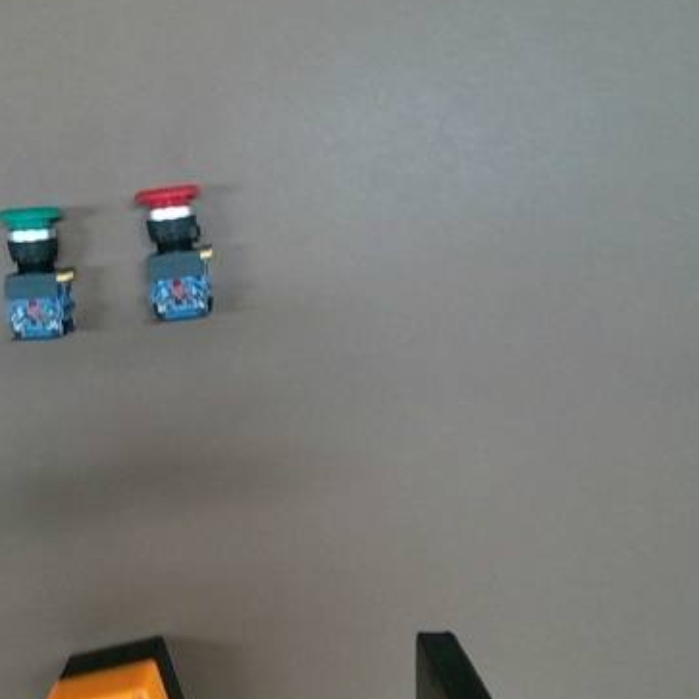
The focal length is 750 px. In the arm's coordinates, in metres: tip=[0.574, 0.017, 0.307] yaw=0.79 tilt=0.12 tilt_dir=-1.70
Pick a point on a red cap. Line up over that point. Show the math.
Red cap: pixel (155, 199)
Where the gripper would land: (270, 377)
Gap right in the image ≈ -0.065 m
Gap up in the image ≈ 0.111 m
Image right, in the arm's axes = (cos(yaw), sin(yaw)) = (cos(0.79), sin(0.79)) = (0.704, 0.710)
Image up, in the arm's axes = (-sin(yaw), cos(yaw)) = (-0.710, 0.704)
Move = gap right × image right + gap up × image up = -0.065 × (0.704, 0.710) + 0.111 × (-0.710, 0.704) = (-0.125, 0.032) m
New position = tip + move = (0.574, 0.017) + (-0.125, 0.032) = (0.449, 0.049) m
Distance to move = √((-0.125)² + 0.032²) = 0.129 m
Already lined up (within 0.02 m)? 0.129 ≥ 0.02, so no
